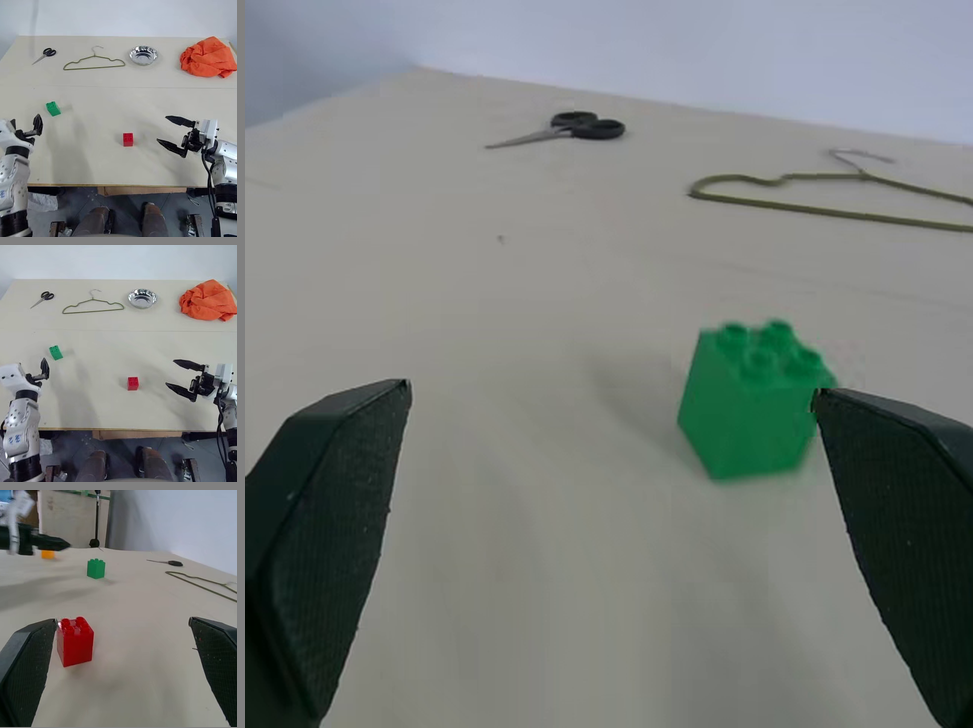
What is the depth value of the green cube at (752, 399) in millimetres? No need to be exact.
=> 169
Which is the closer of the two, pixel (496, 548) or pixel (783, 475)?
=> pixel (496, 548)
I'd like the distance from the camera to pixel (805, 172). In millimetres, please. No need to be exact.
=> 476
